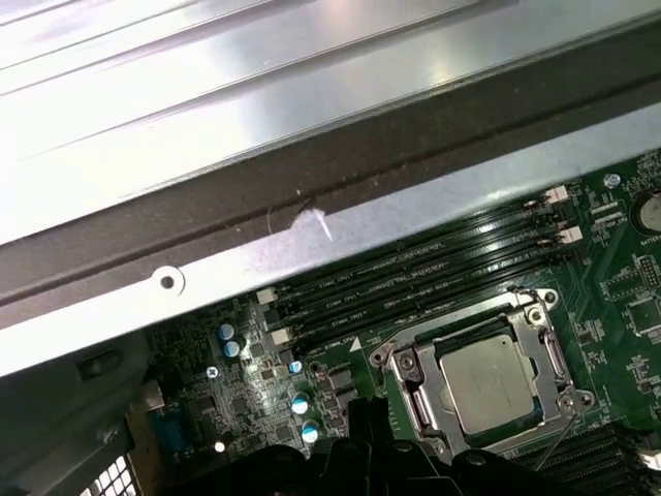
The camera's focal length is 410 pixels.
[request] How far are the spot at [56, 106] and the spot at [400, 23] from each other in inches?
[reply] About 8.0in, straight-line.
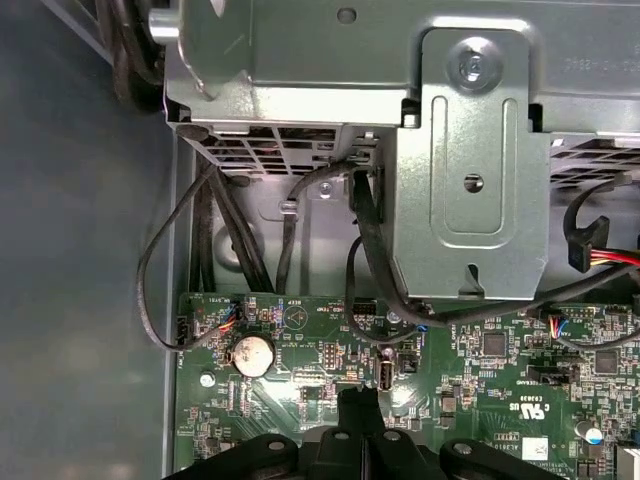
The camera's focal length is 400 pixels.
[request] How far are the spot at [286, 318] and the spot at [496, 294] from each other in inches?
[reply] About 4.3in, straight-line.
